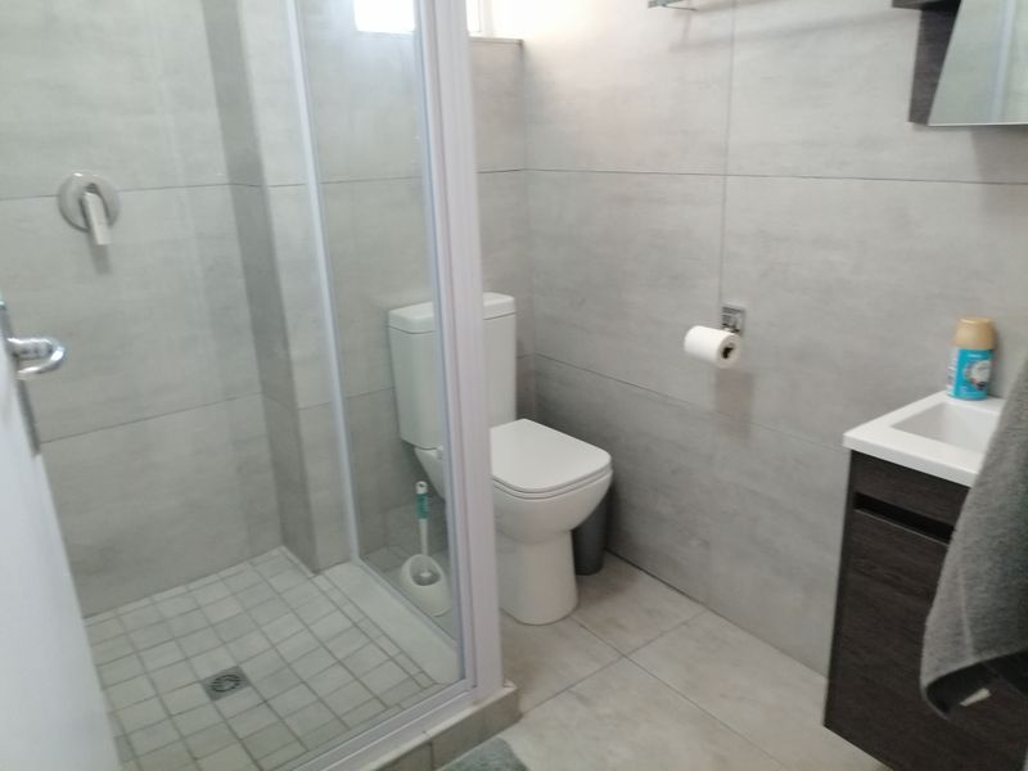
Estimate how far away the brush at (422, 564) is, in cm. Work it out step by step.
Edge pixels: (416, 482), (443, 615)
Actual size parallel to the image plane: about 39.2 cm
Apparent size = sqrt((443 - 416)^2 + (615 - 482)^2) = 136 px
Focal length: about 770 px
Distance from the camera = focal length * actual size / apparent size = 770 * 39.2 / 136 = 221.9 cm
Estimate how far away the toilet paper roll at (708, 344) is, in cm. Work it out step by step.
Edge pixels: (684, 335), (739, 354)
Actual size parallel to the image plane: about 14.4 cm
Apparent size = sqrt((739 - 684)^2 + (354 - 335)^2) = 58 px
Distance from the camera = focal length * actual size / apparent size = 770 * 14.4 / 58 = 191.2 cm
